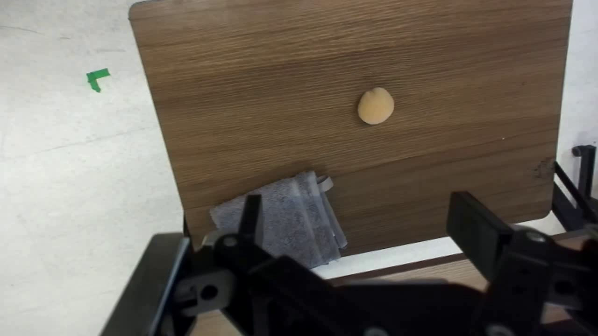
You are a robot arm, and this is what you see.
Q1. Which has more distance from the camera: the surface at (334,80) or the surface at (88,113)?
A) the surface at (334,80)
B) the surface at (88,113)
A1. B) the surface at (88,113)

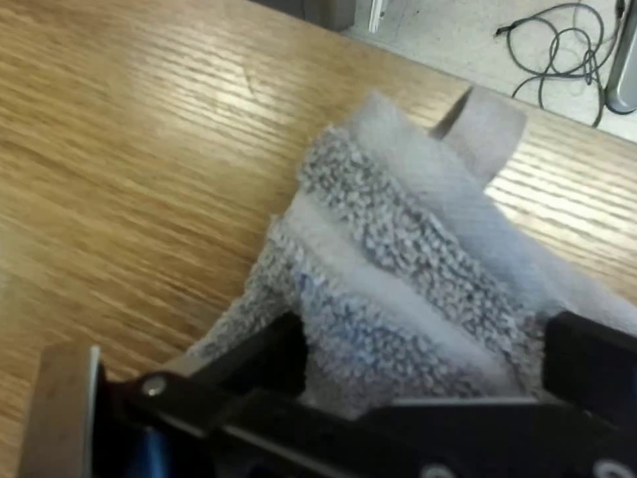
Q2. Which has more distance from the camera: the surface at (622,168) or the surface at (305,216)?
A) the surface at (622,168)
B) the surface at (305,216)
A2. A) the surface at (622,168)

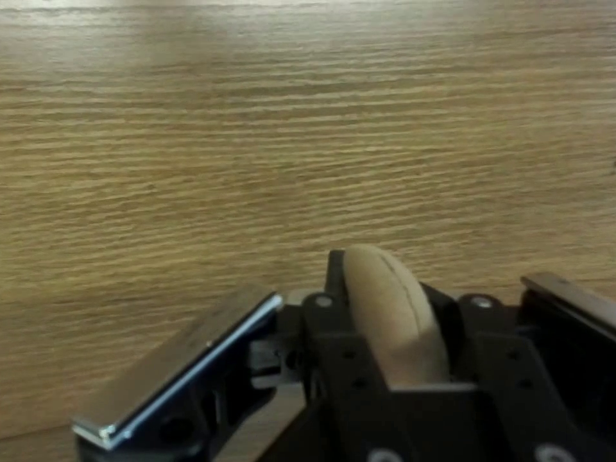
Q3. Which has more distance from the camera: the surface at (357,129) or the cookie near (393,314)?
A) the surface at (357,129)
B) the cookie near (393,314)
A3. A) the surface at (357,129)

